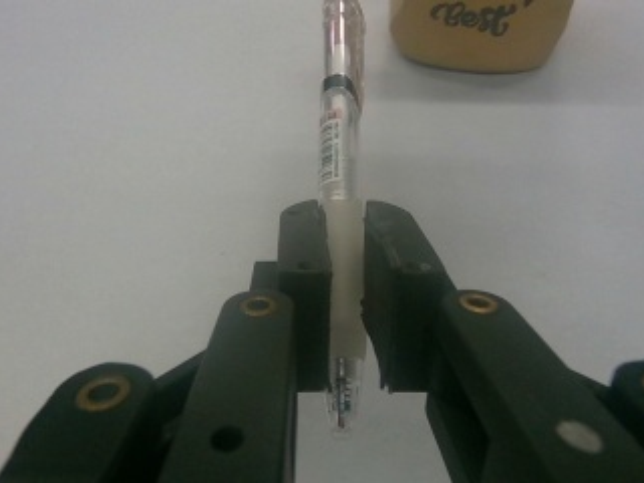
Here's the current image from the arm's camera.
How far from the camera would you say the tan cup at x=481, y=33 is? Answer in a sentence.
The depth is 18.8 centimetres.

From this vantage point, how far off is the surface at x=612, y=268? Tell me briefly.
Around 15.6 centimetres.

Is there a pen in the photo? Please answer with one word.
Yes

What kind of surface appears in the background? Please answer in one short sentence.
The background is a plain, whitish surface.

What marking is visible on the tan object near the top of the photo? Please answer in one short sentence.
The tan object bears the word "Best" in dark, cursive-style lettering.

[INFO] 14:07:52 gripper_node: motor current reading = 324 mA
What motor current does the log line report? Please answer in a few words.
324 mA

